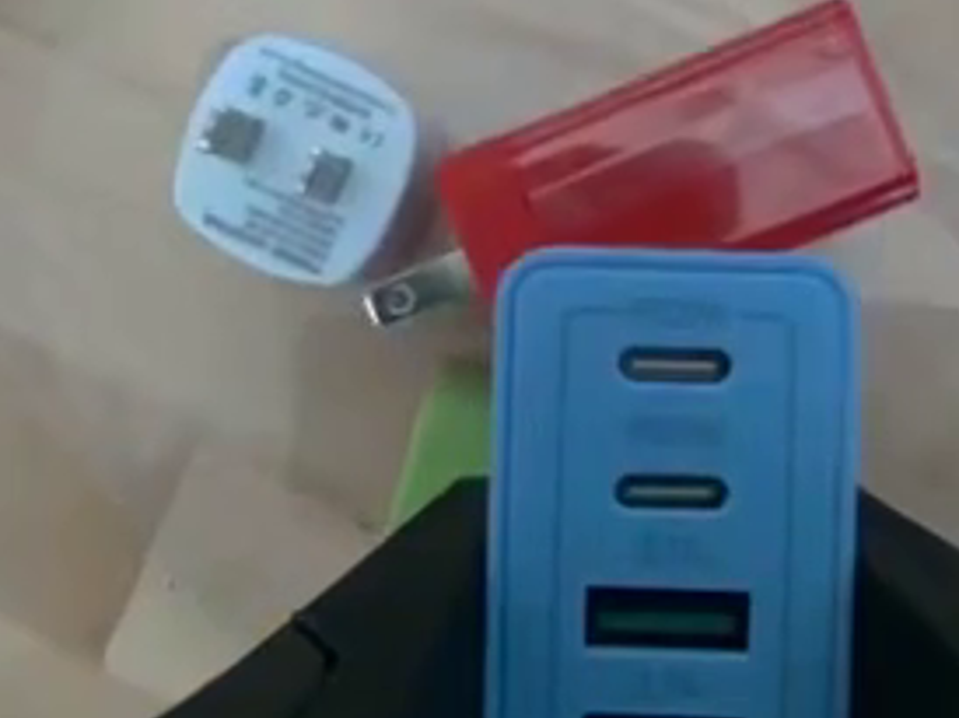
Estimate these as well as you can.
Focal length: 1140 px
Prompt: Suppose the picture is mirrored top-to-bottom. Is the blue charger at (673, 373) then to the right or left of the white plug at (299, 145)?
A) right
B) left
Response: A

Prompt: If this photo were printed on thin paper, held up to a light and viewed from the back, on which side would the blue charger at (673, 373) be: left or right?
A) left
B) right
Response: A

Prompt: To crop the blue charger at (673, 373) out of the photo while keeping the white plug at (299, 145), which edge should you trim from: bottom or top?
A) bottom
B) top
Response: A

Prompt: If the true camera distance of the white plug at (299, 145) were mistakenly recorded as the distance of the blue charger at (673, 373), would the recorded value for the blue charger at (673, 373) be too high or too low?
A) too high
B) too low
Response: A

